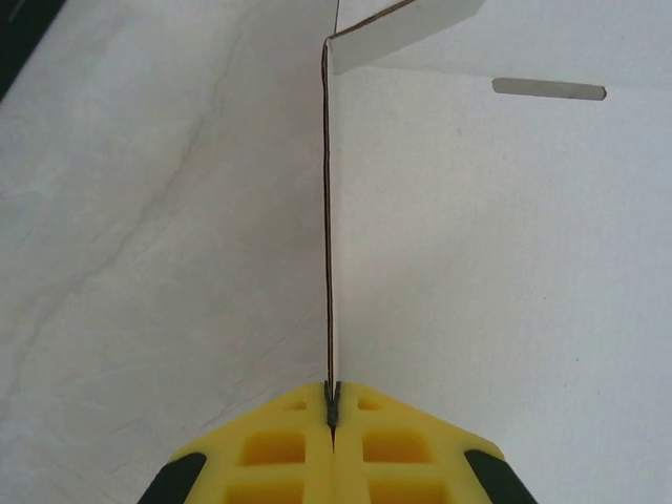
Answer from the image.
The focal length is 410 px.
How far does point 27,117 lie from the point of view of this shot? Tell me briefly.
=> Approximately 256 millimeters.
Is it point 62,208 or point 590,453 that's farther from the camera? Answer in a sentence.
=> My answer is point 62,208.
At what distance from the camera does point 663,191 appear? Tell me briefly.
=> About 186 millimeters.
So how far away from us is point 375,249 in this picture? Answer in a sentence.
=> Its depth is about 191 millimeters.
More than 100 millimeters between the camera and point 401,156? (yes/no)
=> yes
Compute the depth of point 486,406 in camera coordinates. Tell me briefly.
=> Roughly 173 millimeters from the viewpoint.
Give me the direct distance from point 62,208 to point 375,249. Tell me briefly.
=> Just about 187 millimeters.
